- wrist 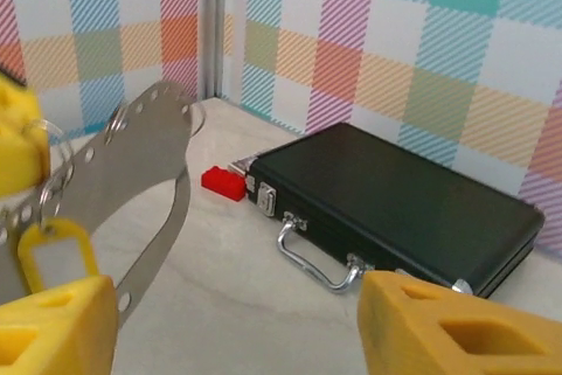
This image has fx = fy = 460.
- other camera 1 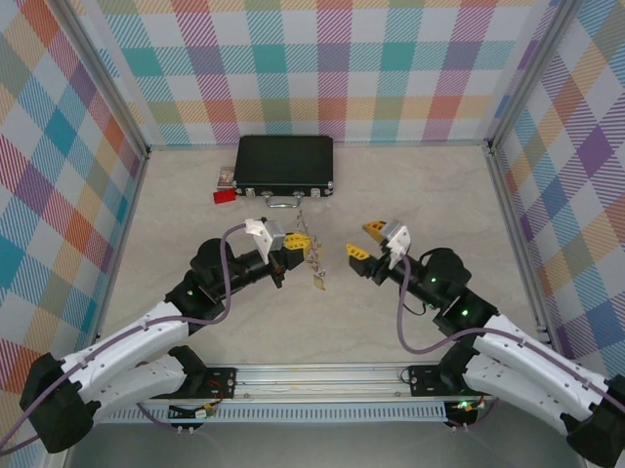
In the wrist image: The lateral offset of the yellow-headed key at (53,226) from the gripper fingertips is 6 centimeters to the left.
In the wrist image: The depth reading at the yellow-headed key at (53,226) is 15 centimeters.
